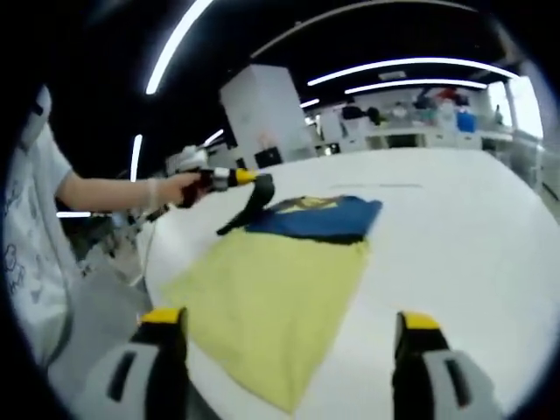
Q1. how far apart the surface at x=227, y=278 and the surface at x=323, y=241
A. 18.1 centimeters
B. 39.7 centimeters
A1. A

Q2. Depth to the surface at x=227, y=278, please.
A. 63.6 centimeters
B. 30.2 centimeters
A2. B

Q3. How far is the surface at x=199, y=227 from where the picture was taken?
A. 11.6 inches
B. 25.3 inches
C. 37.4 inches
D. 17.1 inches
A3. B

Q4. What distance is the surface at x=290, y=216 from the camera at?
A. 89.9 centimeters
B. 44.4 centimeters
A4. B

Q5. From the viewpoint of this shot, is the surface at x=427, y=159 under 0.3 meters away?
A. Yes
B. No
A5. B

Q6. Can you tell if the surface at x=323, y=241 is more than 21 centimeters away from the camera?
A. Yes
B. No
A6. A

